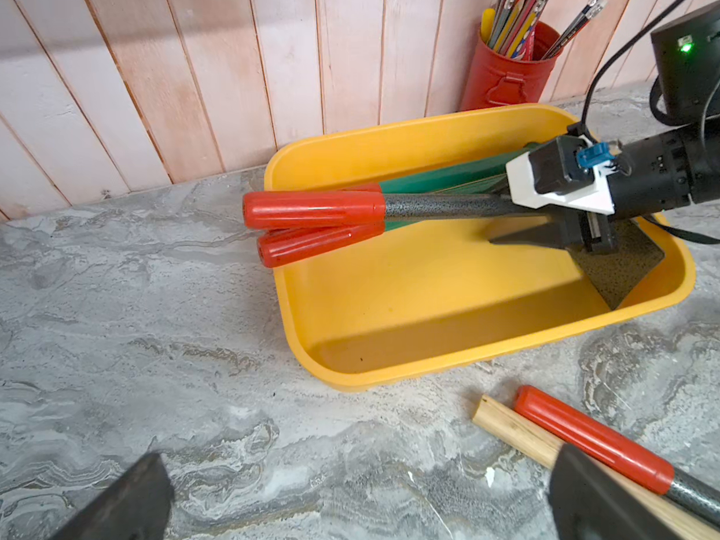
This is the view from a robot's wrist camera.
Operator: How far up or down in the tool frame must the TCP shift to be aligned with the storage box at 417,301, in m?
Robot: 0.129 m down
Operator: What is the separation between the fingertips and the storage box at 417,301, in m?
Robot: 0.287 m
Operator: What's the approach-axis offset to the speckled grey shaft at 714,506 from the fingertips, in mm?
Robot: 105 mm
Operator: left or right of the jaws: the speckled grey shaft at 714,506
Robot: right
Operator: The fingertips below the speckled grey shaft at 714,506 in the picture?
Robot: no
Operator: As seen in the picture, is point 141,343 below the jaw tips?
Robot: no
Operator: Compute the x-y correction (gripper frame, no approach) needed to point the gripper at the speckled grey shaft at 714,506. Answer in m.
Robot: 0.254 m to the right, then 0.194 m down
